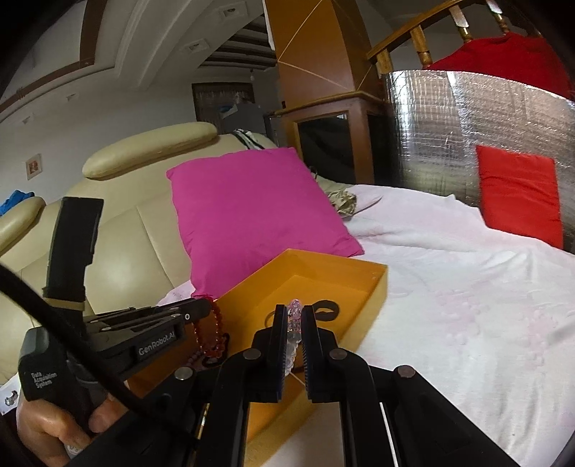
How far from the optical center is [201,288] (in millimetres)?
410

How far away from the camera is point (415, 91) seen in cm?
64.2

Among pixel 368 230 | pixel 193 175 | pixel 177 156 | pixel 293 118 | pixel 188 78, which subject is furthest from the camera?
pixel 188 78

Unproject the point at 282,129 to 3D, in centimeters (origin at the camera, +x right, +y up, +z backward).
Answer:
(-18.6, 272.9, -431.4)

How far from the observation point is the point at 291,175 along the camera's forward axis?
52.1 cm

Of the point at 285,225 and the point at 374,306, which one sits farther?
the point at 285,225

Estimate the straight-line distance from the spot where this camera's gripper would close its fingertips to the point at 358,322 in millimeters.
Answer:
139

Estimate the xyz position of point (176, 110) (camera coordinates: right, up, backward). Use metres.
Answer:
(-2.133, 2.668, -3.055)

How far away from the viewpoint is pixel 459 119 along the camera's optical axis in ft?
1.90

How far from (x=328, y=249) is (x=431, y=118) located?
2.591ft

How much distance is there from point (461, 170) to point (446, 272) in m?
0.66

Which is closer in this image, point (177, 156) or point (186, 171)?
point (186, 171)

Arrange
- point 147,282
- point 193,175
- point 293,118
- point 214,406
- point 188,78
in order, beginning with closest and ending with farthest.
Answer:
1. point 214,406
2. point 147,282
3. point 193,175
4. point 293,118
5. point 188,78

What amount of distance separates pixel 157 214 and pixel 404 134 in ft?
3.29

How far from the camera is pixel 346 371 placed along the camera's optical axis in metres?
0.07

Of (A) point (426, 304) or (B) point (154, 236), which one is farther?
(B) point (154, 236)

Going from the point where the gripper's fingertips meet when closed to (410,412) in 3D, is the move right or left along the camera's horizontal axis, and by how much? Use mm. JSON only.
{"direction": "right", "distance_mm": 35}

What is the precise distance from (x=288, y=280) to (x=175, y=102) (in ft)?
14.49

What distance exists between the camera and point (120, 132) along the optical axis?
8.039ft

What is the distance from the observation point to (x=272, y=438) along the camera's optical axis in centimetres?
14.5

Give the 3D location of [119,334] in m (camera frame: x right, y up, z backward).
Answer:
(-0.095, -0.044, -0.088)

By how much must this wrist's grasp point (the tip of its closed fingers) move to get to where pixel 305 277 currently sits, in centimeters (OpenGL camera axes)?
(2.7, -1.1, -30.1)

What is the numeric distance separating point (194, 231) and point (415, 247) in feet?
1.63

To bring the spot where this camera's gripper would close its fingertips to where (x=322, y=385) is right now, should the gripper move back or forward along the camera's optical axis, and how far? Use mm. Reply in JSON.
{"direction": "back", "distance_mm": 61}

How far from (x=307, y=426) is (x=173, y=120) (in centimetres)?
448.8

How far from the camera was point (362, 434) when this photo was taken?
41 mm

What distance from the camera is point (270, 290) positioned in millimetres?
404
